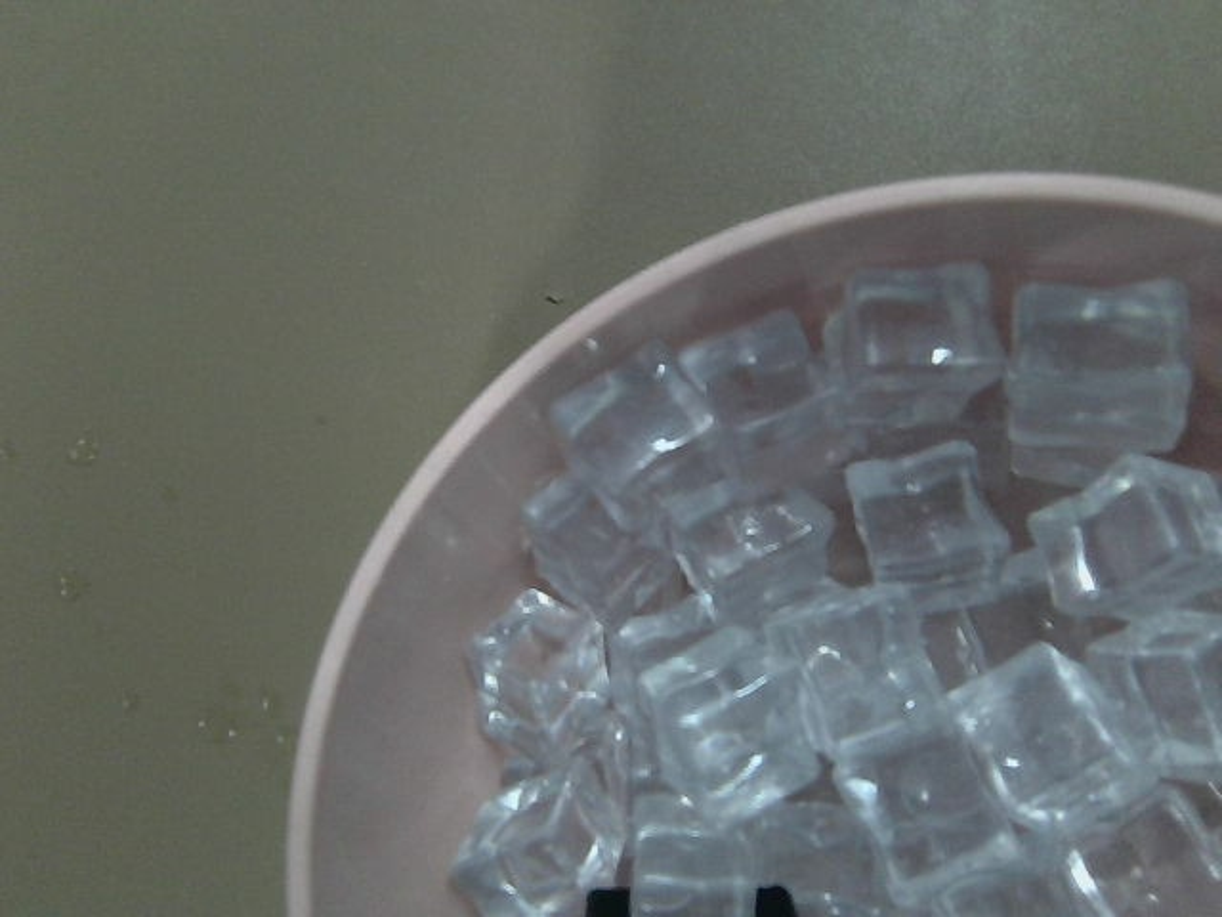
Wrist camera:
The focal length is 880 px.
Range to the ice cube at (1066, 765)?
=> approximately 5.8 in
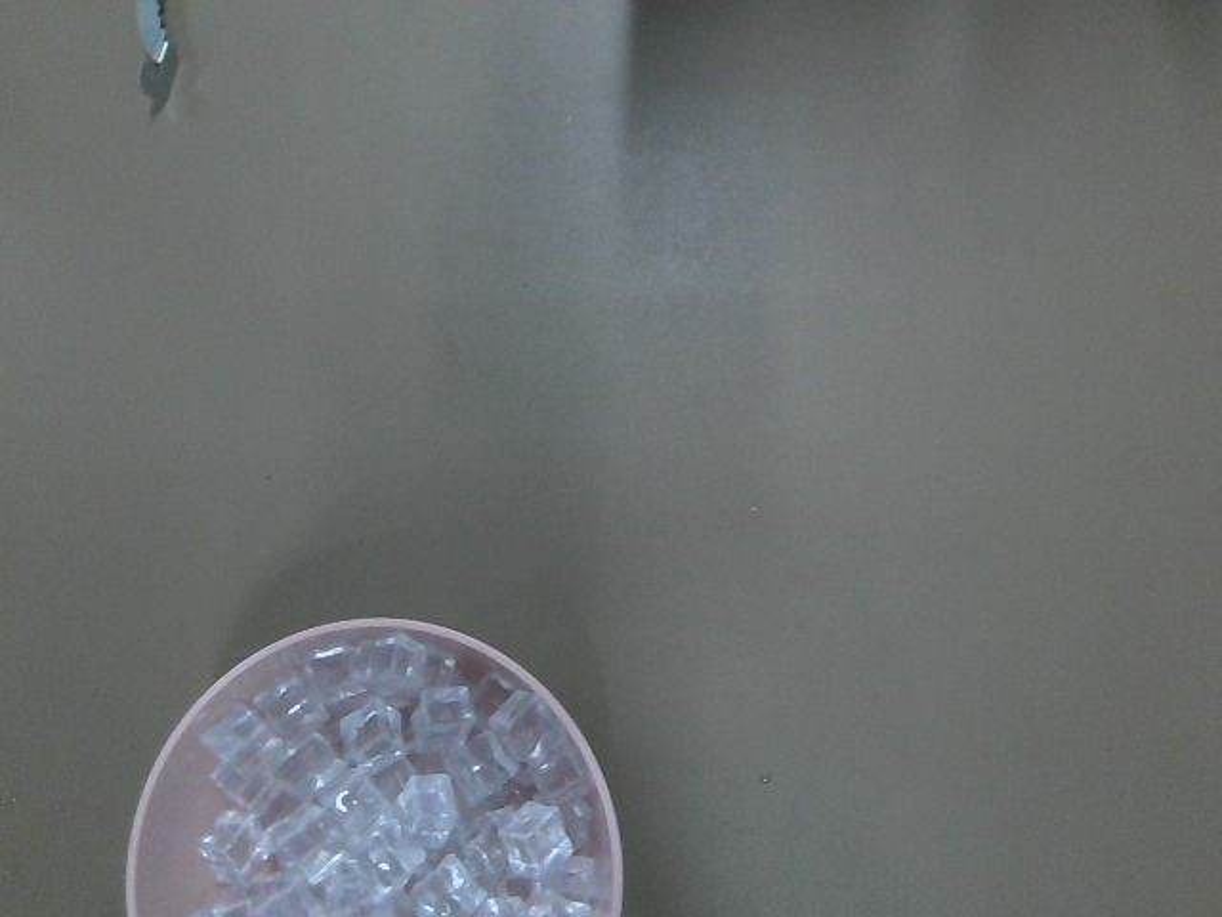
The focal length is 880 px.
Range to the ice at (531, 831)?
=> approximately 14.9 in
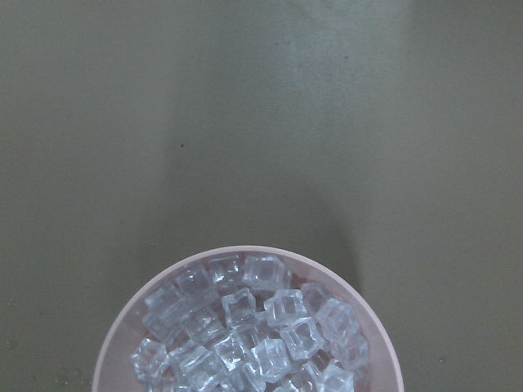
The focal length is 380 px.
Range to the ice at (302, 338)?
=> approximately 11.0 in
